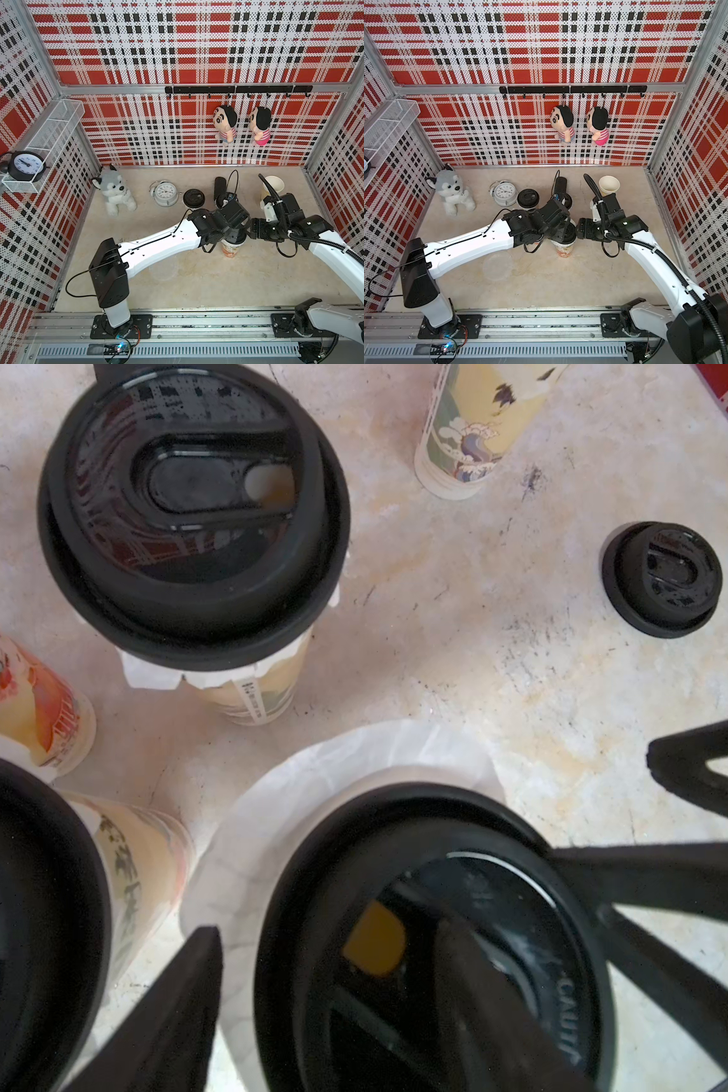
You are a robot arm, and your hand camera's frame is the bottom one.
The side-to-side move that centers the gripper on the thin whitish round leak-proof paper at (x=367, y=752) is 1 cm to the right.
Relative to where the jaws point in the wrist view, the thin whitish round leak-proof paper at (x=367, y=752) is 3 cm up.
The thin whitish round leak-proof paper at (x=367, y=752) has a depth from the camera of 11 cm.
